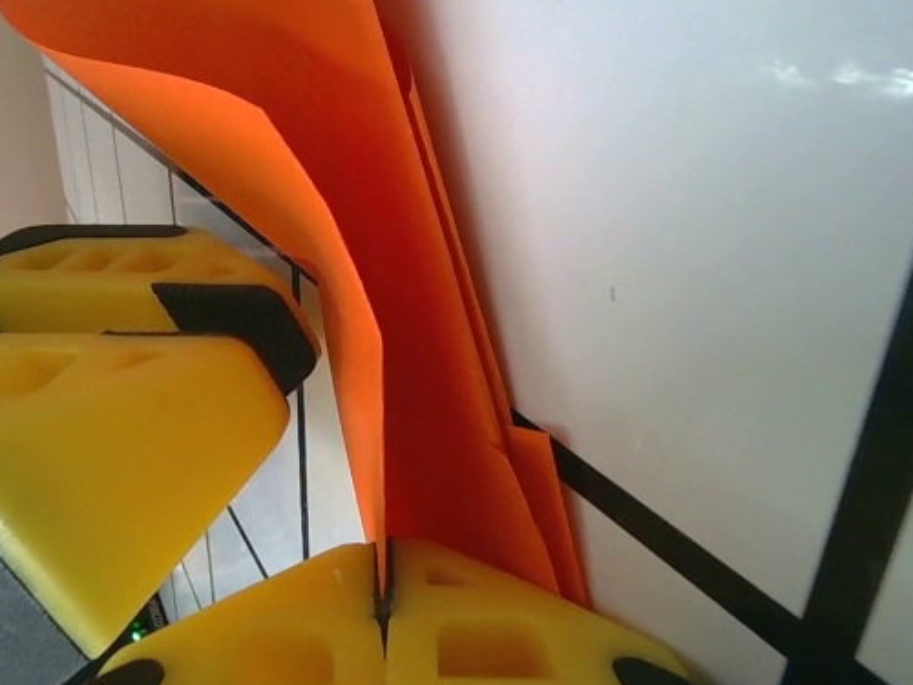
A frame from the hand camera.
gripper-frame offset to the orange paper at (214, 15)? 1.0 inches left, 2.5 inches up, 1.8 inches forward.
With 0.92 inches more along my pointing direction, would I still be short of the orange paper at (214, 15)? Yes.
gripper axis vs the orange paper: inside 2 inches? No.
